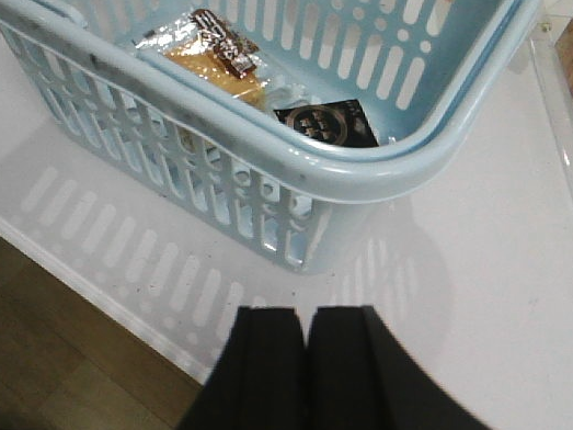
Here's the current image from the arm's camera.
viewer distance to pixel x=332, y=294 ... 39 cm
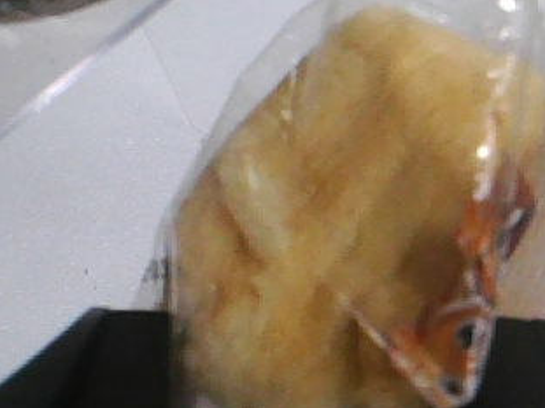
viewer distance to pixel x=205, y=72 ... 41 cm
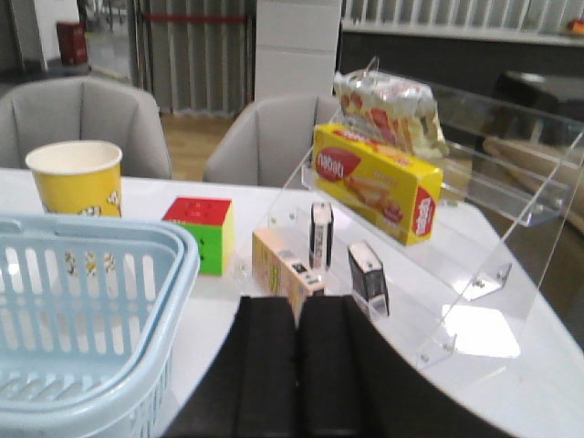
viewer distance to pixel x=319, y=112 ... 112 cm
